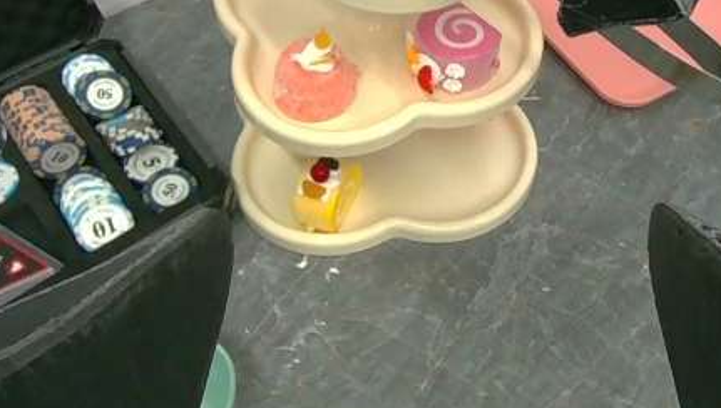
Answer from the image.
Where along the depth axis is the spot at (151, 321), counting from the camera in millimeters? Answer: 115 millimetres
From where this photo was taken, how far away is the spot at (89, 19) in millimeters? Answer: 636 millimetres
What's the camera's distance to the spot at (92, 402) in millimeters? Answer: 98 millimetres
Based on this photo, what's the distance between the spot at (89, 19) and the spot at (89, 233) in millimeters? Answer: 207 millimetres
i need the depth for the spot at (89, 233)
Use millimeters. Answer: 537 millimetres
